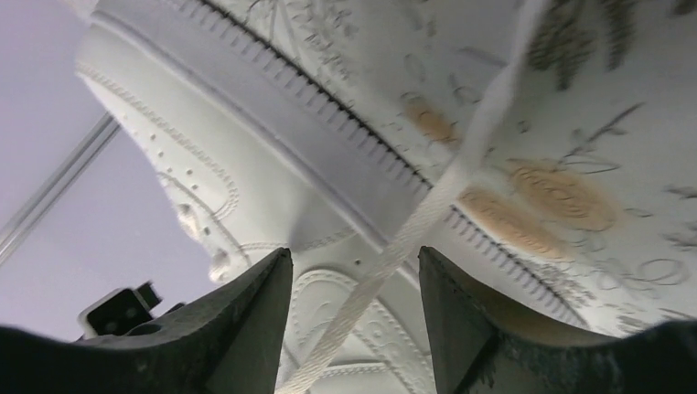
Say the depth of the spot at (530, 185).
I'd say 10.3 centimetres.
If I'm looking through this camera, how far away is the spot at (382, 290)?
About 15.3 centimetres from the camera.
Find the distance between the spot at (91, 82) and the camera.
About 16.4 centimetres.
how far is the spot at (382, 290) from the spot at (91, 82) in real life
Close to 14.5 centimetres.
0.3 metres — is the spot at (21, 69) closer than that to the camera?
No
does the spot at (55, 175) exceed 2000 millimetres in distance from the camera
No
